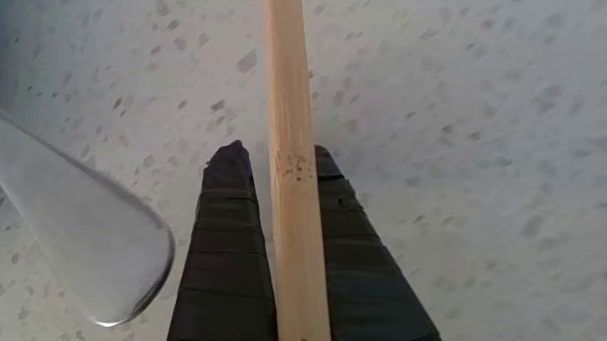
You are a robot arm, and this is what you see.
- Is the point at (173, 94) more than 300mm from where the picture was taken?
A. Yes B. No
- B.
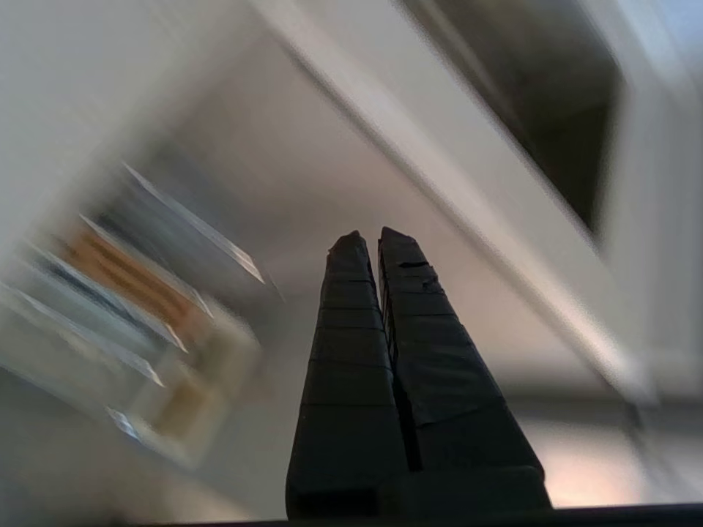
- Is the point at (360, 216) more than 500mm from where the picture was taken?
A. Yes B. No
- A.
